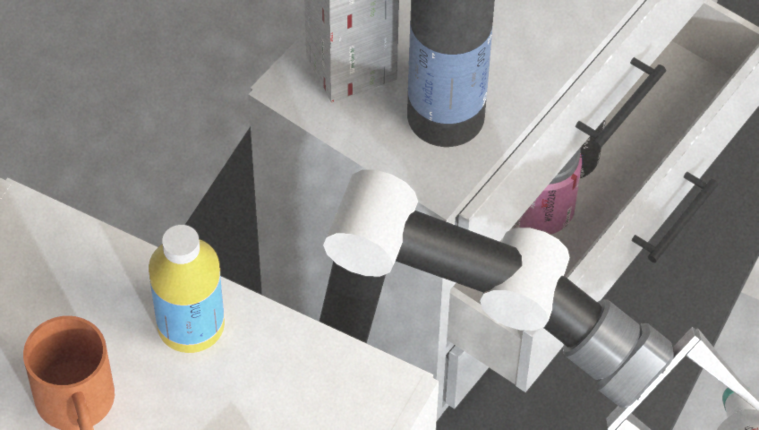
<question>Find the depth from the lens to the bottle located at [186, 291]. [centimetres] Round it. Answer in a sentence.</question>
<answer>The distance between the lens and the bottle located at [186, 291] is 189 centimetres.</answer>
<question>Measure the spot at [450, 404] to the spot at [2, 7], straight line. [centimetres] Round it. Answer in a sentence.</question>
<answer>In the real scene, the spot at [450, 404] and the spot at [2, 7] are separated by 169 centimetres, point to point.</answer>
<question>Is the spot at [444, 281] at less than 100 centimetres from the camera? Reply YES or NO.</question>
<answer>NO</answer>
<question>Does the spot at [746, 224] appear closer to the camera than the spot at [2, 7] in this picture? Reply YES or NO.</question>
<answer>YES</answer>
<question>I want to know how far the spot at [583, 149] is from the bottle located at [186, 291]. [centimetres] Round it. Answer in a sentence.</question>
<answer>As the crow flies, the spot at [583, 149] to the bottle located at [186, 291] is 69 centimetres.</answer>
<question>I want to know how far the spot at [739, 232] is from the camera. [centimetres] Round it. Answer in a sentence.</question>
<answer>The distance from the camera to the spot at [739, 232] is 264 centimetres.</answer>
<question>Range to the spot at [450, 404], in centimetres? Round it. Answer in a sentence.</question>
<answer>The scene depth at the spot at [450, 404] is 250 centimetres.</answer>
